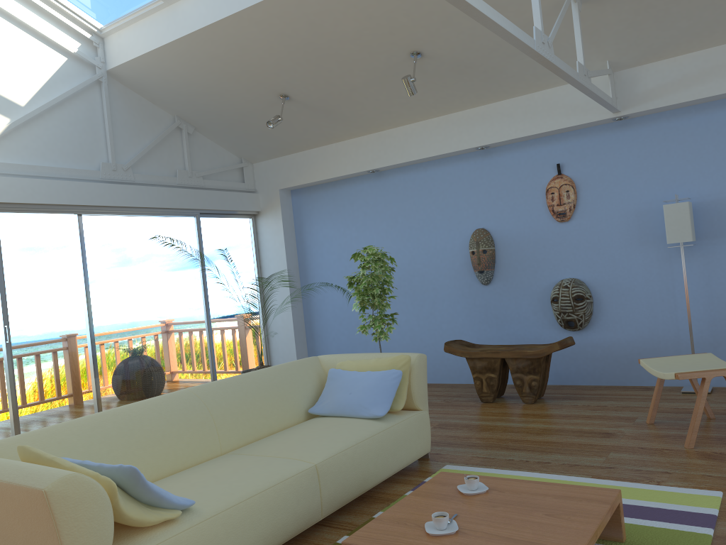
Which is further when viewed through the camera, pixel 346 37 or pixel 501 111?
pixel 501 111

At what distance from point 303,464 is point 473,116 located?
3.85 meters

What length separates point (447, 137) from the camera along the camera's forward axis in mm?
5847

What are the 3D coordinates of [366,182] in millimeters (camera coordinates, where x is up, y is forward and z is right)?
(943, 6609, 34)

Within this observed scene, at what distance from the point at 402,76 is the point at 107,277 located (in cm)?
312

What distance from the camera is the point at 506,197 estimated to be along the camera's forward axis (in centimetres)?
576

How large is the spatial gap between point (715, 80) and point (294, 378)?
3.72 metres

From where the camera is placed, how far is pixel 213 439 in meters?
3.19

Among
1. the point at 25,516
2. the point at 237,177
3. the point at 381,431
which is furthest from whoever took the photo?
the point at 237,177

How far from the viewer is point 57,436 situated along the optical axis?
105 inches

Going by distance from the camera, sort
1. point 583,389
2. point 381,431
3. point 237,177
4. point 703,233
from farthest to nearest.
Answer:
point 237,177
point 583,389
point 703,233
point 381,431

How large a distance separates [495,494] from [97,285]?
416 cm

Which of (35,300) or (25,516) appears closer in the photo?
(25,516)

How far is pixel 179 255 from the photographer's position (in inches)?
246

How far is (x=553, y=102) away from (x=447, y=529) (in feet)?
13.3

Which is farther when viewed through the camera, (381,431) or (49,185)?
(49,185)

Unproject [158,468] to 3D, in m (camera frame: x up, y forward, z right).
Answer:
(-0.90, 2.90, -0.94)

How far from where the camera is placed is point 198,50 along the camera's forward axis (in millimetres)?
5293

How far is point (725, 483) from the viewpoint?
298 centimetres

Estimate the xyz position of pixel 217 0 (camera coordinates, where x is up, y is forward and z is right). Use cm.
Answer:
(212, 490, -114)

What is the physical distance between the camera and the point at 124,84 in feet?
19.4

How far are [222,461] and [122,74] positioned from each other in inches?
164

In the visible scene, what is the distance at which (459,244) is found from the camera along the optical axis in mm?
6056
